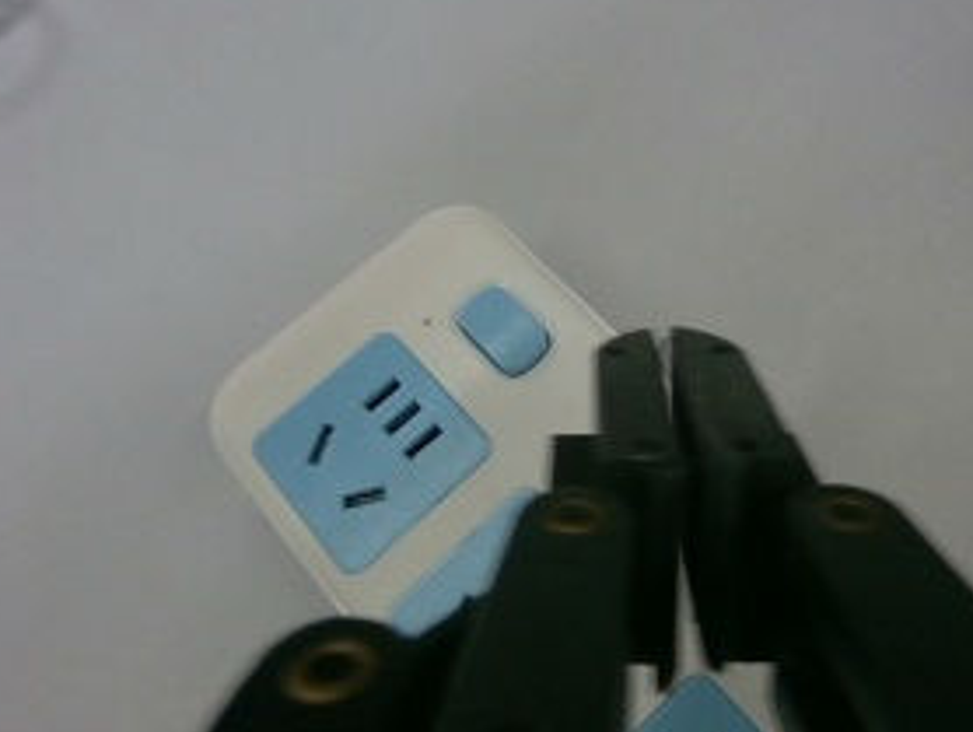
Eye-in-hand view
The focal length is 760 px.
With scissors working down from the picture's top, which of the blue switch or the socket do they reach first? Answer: the blue switch
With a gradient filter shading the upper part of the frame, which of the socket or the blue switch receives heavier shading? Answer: the blue switch
